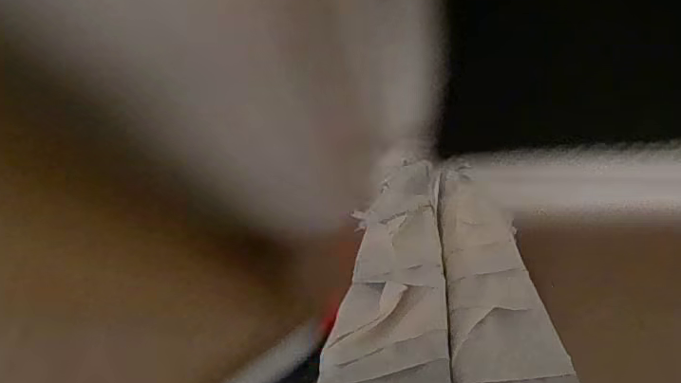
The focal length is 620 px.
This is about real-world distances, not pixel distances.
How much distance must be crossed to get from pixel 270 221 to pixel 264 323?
0.157 meters

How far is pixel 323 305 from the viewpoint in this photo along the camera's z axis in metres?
0.822

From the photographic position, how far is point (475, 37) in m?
0.739

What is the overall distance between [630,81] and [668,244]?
235mm

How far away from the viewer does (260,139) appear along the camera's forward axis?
549 mm

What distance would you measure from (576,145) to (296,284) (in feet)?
1.316

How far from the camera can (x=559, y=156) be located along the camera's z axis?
695mm

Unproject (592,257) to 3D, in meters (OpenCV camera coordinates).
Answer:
(0.331, 0.087, 0.792)

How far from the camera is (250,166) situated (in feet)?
1.945

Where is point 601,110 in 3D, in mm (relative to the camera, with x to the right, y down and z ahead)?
(299, -93, 694)

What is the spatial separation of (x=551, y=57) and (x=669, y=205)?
233 mm

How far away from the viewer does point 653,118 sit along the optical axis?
68.3cm

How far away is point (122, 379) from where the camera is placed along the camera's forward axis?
836mm

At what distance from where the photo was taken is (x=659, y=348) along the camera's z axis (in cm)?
75.0

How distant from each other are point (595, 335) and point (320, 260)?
37.2 centimetres

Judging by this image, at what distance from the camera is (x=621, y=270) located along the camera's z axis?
78.3 centimetres

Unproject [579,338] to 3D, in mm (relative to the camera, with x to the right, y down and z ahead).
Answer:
(305, 188, 764)
